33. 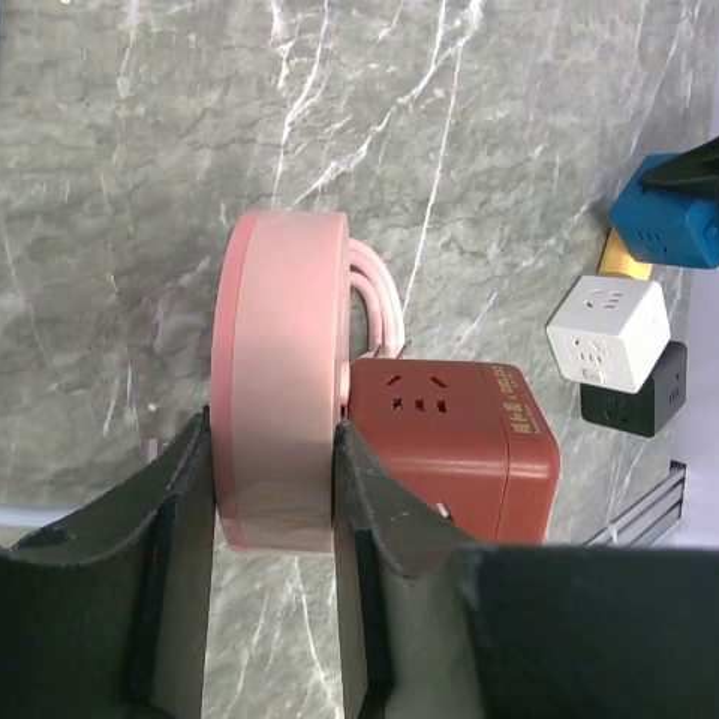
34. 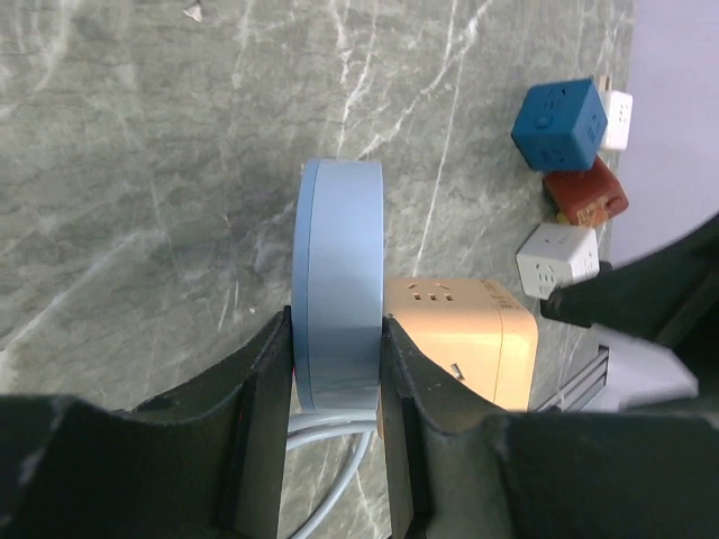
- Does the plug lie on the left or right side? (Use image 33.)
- right
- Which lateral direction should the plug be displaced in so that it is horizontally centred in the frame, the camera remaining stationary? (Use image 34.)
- left
